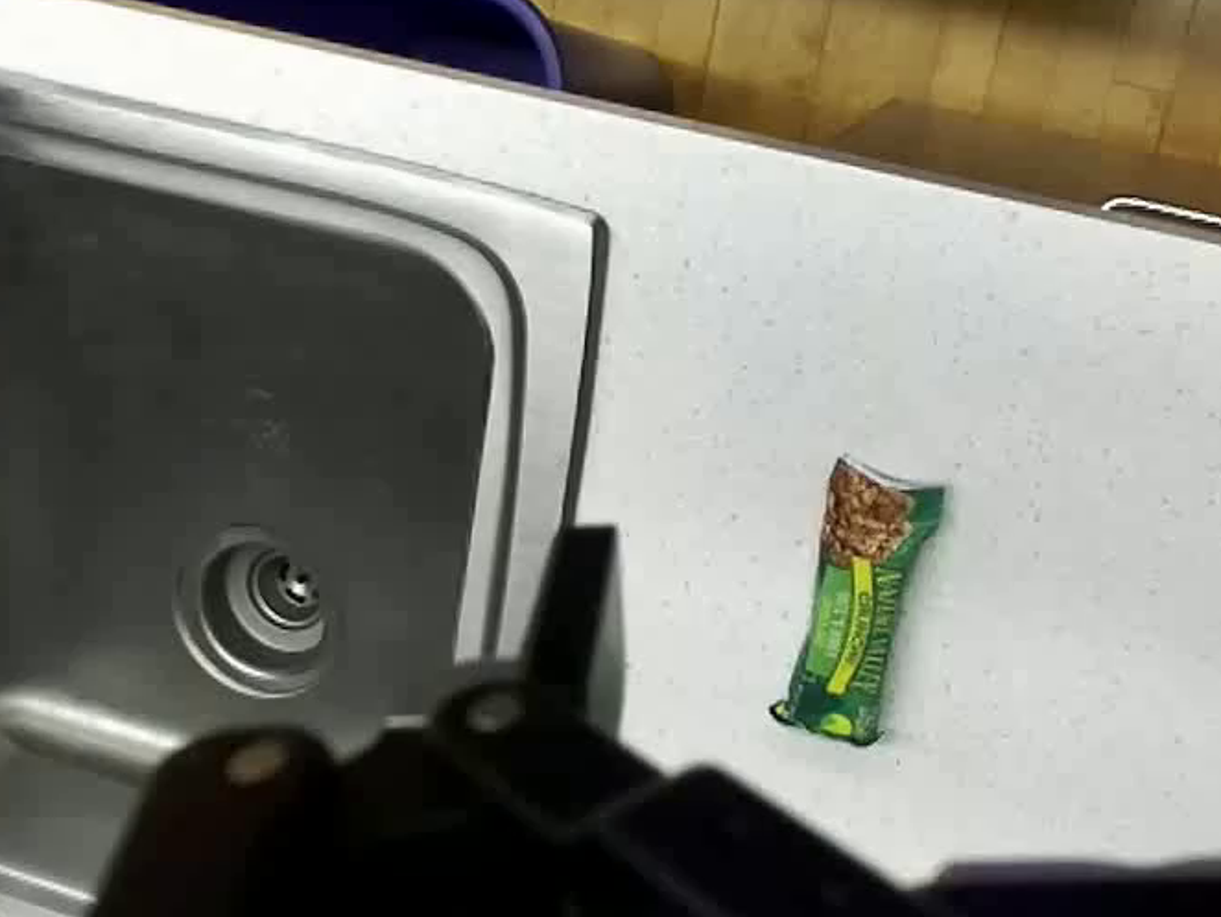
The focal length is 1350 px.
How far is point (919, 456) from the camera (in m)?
0.588
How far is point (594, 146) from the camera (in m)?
0.580
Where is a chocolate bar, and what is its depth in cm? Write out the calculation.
Location: (858, 607)
Edge pixels: (819, 735), (891, 478)
Span in pixels = sqrt((891 - 819)^2 + (735 - 478)^2) = 267 px
True span ≈ 12.4 cm
Depth = focal length * true span / span in pixels = 1350 * 12.4 / 267 = 62.7 cm
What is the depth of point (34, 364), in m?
0.821
